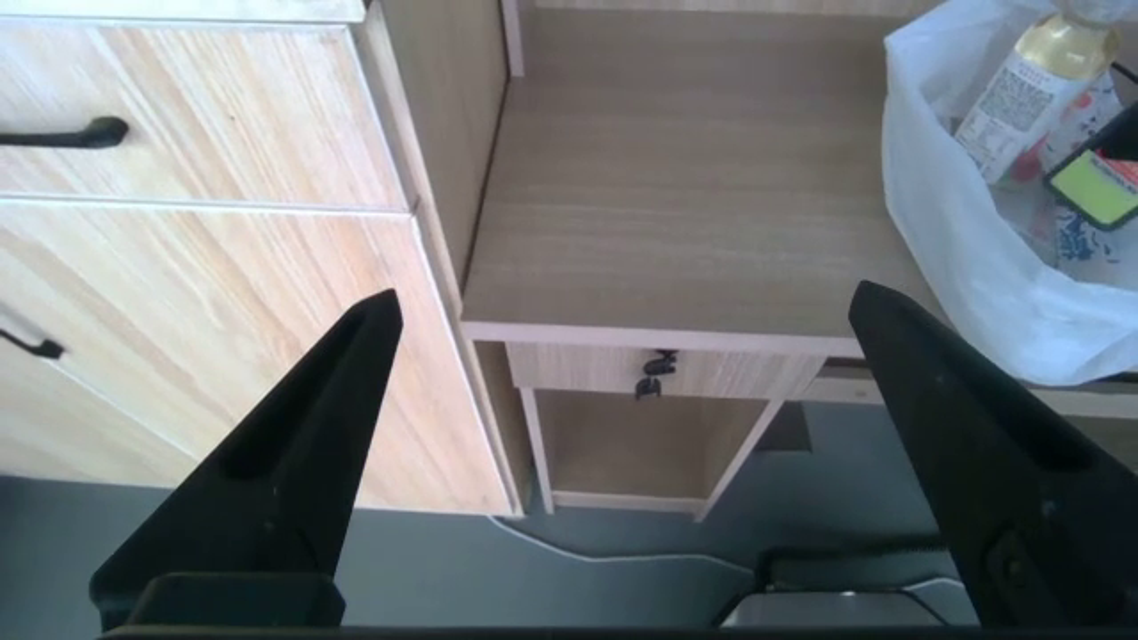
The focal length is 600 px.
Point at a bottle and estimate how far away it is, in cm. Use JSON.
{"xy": [1064, 52], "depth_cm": 44.5}
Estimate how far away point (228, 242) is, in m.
0.431
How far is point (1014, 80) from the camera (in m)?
0.475
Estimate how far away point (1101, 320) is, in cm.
38.0
